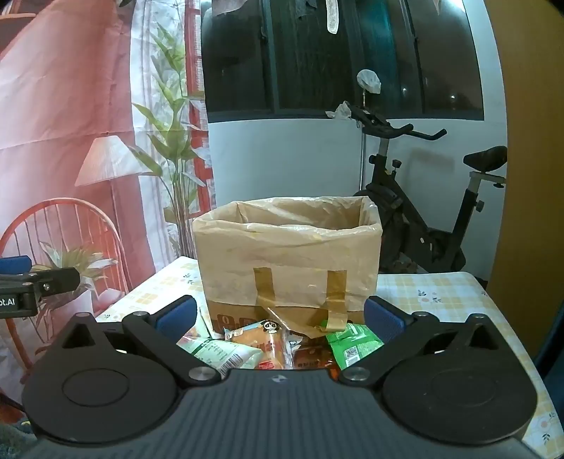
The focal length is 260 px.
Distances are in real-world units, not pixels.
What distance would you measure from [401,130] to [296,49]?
1.070 metres

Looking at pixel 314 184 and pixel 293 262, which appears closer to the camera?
pixel 293 262

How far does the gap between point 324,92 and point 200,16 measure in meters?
1.093

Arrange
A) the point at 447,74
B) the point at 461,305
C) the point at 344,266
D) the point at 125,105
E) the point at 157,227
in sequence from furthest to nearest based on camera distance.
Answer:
the point at 447,74
the point at 157,227
the point at 125,105
the point at 461,305
the point at 344,266

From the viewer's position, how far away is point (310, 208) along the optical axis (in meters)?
0.548

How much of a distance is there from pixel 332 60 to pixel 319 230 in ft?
6.123

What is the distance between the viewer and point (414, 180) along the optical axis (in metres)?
1.480

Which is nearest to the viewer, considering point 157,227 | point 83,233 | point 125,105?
point 83,233

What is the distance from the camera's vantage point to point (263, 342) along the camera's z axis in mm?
361

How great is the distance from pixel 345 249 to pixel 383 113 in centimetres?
171.6

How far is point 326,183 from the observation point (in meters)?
1.680

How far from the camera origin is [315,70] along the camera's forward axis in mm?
1614

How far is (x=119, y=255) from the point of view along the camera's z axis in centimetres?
64.5

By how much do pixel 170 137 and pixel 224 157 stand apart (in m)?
0.526

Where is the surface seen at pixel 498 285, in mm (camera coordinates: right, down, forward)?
(705, 168, 612)

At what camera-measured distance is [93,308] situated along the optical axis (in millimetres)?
553

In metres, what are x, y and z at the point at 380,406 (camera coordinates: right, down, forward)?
(0.022, 0.037, 0.044)

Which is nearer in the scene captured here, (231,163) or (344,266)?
(344,266)

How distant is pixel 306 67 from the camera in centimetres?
158.4

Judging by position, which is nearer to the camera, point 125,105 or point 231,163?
point 125,105

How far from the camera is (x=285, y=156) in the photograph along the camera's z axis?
1.499 metres

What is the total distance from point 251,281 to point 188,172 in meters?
0.648

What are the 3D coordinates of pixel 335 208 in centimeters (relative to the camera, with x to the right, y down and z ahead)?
(11.5, -5.0, 53.3)
